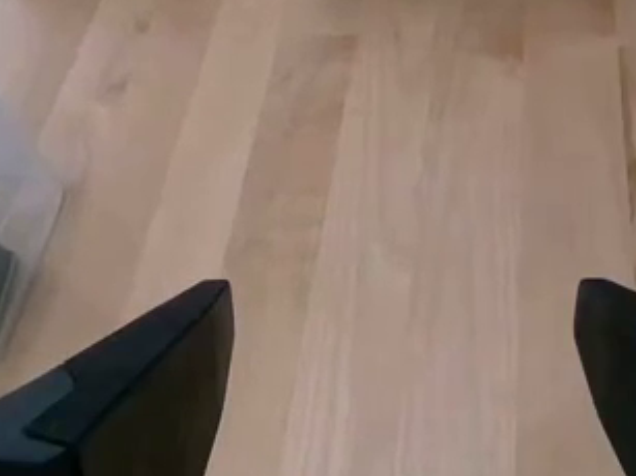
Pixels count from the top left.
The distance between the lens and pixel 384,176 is 33.2 centimetres.
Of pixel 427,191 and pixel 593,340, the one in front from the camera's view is pixel 593,340.
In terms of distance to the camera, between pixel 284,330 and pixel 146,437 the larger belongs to pixel 284,330.
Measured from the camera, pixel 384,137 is 34.3 centimetres away.
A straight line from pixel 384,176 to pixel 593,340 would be 23.8 centimetres long.
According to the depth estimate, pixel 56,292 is 34.9 centimetres from the camera.
